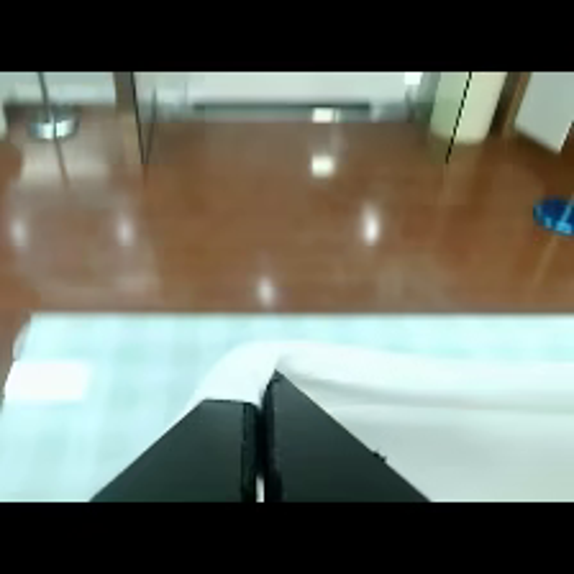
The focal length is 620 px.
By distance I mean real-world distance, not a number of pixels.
Any idea how far point (439, 229) is from point (208, 131)? Roughly is fine. -> 21 inches
distance from camera to point (498, 254)? Roughly is fine. -> 40 inches
Determine the additional camera distance of point (439, 229) over point (298, 324). Roughly is fine. -> 7 inches
At what distance from the camera does point (162, 247) appear? Roughly is fine. -> 40 inches
I'd like the distance from the camera to point (465, 134). Roughly is fine. -> 52 inches
What's the camera depth reading for point (237, 149)? Roughly is fine. -> 49 inches
